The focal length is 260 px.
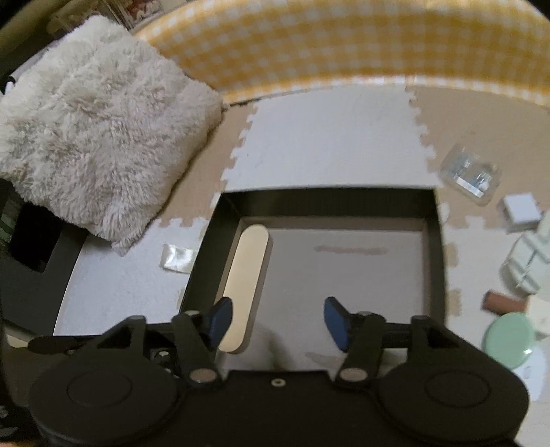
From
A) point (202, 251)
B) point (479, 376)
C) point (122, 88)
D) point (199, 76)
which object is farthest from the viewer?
point (199, 76)

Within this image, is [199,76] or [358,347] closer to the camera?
[358,347]

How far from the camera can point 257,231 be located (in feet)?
0.89

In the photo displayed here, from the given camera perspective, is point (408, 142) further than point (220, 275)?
Yes

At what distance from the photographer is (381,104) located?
1.143ft

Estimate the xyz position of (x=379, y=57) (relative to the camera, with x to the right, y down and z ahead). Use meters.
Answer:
(0.165, -0.302, 0.326)

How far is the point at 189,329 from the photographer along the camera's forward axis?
0.08m

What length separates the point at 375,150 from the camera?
0.993 ft

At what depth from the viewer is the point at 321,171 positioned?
31.3 centimetres

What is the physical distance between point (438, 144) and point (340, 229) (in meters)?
0.19

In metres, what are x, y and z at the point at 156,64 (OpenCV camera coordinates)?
(-0.210, -0.293, 0.322)

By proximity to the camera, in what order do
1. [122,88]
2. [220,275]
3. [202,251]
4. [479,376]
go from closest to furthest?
[479,376], [202,251], [220,275], [122,88]

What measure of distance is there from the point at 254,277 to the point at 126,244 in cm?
24.2

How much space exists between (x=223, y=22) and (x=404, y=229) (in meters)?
0.41

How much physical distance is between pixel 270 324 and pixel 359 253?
0.360ft

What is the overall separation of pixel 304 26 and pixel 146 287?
1.472ft

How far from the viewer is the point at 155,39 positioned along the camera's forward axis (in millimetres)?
323

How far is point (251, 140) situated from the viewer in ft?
1.29

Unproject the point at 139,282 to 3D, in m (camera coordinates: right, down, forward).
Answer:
(-0.198, 0.062, 0.318)

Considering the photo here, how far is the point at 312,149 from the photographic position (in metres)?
0.34

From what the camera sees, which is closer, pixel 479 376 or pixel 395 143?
pixel 479 376

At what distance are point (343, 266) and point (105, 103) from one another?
0.38 m

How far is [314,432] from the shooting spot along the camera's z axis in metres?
0.04
